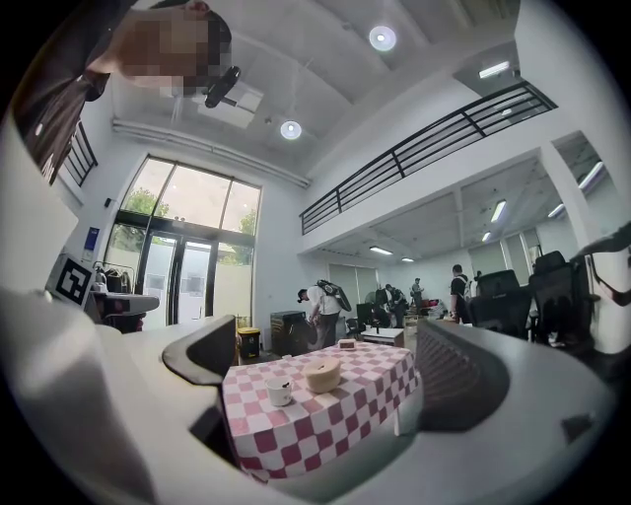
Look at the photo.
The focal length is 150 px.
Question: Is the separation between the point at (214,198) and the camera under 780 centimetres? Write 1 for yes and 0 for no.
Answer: 1

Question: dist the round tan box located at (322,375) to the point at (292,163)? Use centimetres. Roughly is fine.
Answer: 570 centimetres

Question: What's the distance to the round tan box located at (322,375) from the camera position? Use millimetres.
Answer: 520 millimetres

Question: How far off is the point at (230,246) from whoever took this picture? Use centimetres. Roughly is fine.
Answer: 335 centimetres

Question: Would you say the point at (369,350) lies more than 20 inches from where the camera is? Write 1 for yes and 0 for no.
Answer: 1

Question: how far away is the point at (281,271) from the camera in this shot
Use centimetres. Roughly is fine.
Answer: 381 centimetres

